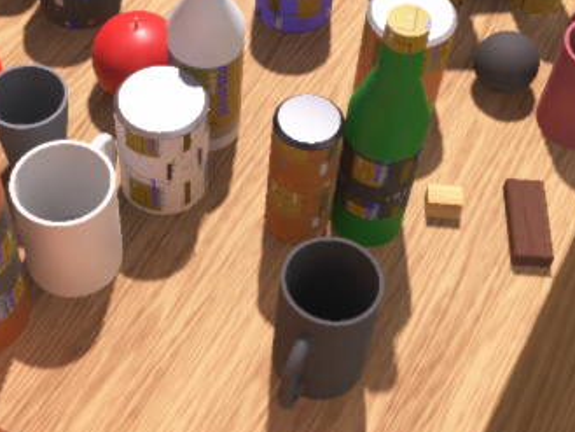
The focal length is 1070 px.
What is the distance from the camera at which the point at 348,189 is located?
833 mm

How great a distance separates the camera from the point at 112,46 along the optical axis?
895mm

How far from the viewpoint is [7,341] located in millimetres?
803

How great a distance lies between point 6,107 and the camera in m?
0.864

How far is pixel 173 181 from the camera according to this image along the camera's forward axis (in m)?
0.844

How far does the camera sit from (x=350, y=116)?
779 millimetres

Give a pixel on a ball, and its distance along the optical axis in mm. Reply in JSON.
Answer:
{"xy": [505, 62], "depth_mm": 941}

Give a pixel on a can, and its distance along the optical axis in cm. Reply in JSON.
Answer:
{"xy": [163, 139], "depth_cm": 79.7}

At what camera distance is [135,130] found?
0.798 metres

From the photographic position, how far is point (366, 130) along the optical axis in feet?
2.524
